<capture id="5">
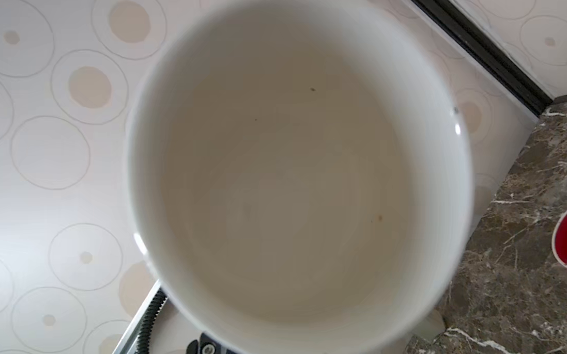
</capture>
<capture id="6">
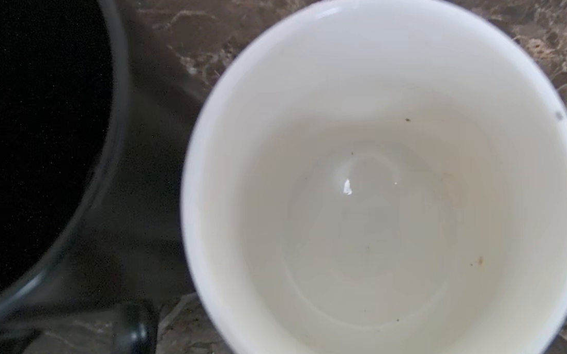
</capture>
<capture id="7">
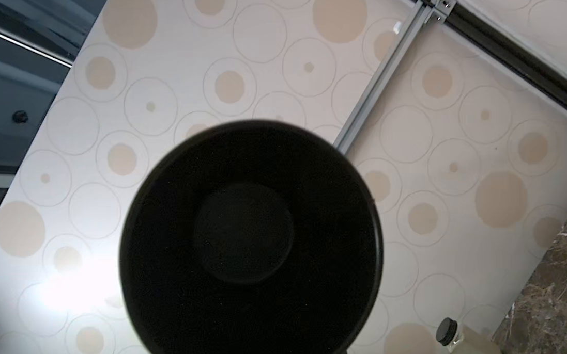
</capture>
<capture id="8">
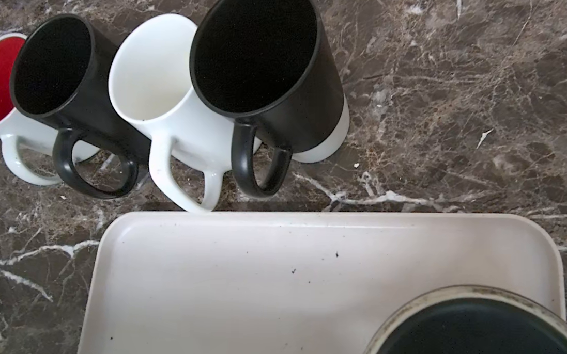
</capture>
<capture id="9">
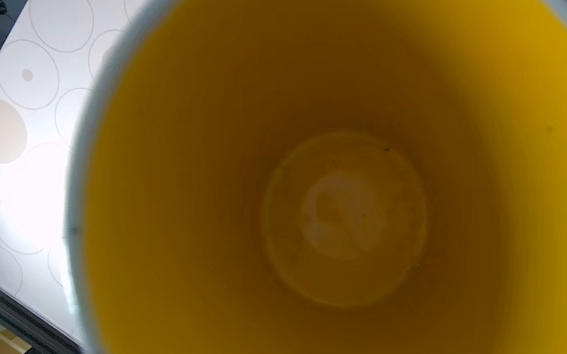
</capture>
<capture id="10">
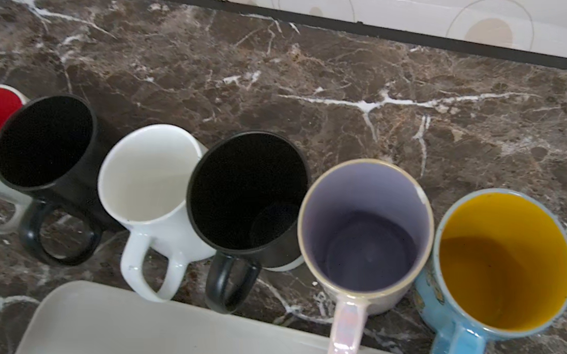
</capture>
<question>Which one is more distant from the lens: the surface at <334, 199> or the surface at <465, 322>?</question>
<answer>the surface at <334, 199></answer>
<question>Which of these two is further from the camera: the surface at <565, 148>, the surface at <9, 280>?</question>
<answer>the surface at <9, 280></answer>
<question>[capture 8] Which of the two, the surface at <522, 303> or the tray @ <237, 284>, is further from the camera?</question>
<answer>the tray @ <237, 284></answer>
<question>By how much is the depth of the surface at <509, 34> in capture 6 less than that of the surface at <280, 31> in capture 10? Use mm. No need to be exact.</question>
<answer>302 mm</answer>
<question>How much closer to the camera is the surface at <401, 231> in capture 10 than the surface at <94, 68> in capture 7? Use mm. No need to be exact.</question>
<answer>507 mm</answer>
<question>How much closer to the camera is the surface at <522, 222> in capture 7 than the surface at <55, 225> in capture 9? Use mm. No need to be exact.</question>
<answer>140 mm</answer>
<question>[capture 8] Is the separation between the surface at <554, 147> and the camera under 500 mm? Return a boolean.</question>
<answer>true</answer>
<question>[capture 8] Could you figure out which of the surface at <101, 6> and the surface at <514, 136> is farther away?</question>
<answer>the surface at <101, 6></answer>
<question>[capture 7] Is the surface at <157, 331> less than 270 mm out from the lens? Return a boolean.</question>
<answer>true</answer>
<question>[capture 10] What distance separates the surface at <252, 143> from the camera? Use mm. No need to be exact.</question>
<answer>283 mm</answer>
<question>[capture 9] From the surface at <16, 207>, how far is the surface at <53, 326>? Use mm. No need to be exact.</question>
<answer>220 mm</answer>
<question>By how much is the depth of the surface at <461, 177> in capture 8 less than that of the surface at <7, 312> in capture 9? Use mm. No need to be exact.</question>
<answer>501 mm</answer>
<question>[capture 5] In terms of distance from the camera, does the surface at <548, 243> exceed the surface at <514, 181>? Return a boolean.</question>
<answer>false</answer>
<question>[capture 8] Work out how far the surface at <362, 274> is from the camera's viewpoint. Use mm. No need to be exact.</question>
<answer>253 mm</answer>
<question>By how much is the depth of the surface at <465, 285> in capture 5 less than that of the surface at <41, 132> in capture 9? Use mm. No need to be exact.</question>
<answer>199 mm</answer>
